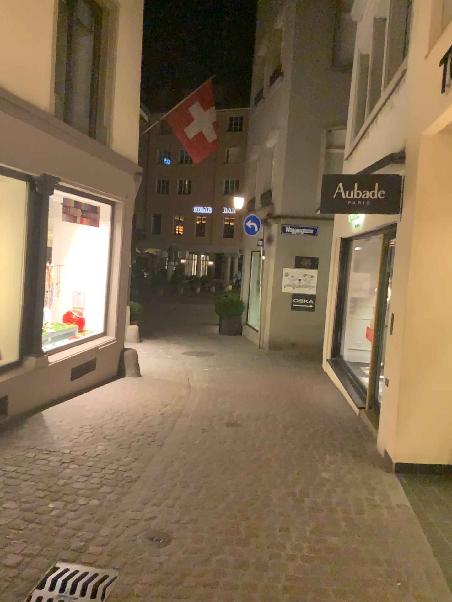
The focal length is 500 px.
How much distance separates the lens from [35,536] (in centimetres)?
294

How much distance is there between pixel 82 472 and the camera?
388 cm

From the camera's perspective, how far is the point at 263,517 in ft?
11.0

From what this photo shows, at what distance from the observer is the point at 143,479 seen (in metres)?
3.85

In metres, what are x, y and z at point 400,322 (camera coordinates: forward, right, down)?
(4.30, 1.50, 0.24)

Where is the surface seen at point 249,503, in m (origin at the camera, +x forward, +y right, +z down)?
(3.55, 0.17, 1.48)

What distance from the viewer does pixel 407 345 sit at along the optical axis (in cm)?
428

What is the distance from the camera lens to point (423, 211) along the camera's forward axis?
4.12m

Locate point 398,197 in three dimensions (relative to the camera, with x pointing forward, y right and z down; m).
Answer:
(4.58, 1.58, -0.89)

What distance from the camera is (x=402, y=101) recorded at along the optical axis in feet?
13.8

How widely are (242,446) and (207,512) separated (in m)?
1.39

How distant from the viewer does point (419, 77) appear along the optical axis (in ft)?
12.9

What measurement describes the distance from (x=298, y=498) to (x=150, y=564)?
1.32 m

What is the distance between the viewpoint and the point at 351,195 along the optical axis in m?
4.77

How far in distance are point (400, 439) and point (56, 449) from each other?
2.97m

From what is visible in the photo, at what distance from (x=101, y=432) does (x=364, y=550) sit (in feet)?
9.02

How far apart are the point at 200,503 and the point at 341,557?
1.04 m
